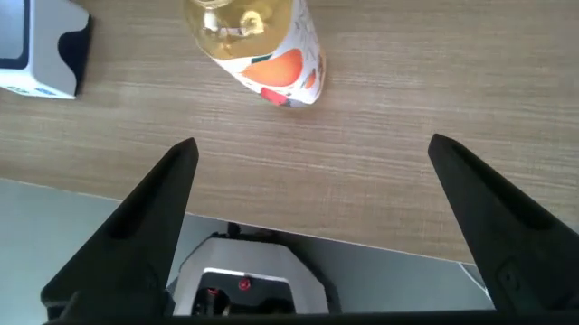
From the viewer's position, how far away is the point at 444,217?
20.8 cm

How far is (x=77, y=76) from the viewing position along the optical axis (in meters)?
0.32

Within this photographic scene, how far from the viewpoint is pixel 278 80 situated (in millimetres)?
185

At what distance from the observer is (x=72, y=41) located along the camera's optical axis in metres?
0.32

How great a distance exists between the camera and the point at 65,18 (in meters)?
0.32

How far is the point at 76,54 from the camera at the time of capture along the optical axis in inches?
12.73

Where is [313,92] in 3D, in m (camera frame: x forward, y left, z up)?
(0.231, -0.020, 0.053)

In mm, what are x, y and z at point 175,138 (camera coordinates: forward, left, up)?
(276, 104, 20)

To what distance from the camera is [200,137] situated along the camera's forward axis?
0.27 m

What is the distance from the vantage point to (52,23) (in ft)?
1.01

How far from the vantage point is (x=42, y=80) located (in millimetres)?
303
